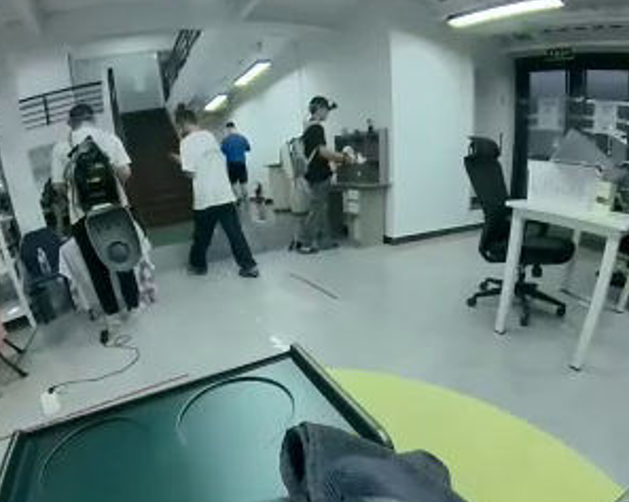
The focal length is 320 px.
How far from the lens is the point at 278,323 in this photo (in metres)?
2.081

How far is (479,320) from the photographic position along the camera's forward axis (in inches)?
75.51

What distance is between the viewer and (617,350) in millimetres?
1458

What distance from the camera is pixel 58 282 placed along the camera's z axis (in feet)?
8.528

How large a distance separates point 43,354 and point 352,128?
12.890 ft

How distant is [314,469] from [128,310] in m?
2.725

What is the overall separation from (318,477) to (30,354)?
2.869 meters

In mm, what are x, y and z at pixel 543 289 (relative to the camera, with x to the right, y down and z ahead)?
(1903, 226, 2362)

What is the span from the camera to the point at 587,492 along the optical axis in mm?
160

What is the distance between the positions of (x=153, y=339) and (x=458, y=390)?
1869 mm

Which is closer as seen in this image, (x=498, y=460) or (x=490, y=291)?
(x=498, y=460)

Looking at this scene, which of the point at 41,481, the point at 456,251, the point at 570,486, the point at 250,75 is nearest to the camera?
the point at 41,481

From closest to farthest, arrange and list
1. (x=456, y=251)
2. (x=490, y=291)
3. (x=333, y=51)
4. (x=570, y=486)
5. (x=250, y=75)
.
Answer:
(x=570, y=486)
(x=490, y=291)
(x=456, y=251)
(x=333, y=51)
(x=250, y=75)

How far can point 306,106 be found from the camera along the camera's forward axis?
4755 mm

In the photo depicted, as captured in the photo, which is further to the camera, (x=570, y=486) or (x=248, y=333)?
(x=248, y=333)

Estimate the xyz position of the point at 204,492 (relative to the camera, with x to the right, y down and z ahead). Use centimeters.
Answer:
(-6.1, 12.5, 13.4)

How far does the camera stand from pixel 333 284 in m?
2.686

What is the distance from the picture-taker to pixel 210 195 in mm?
2892

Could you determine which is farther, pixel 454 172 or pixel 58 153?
pixel 454 172

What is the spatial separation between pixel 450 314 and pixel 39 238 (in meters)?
3.559

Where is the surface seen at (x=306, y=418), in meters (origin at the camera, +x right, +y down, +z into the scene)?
(-0.006, 0.106, 0.187)

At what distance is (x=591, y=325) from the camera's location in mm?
1282

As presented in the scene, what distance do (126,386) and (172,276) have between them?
1946 mm
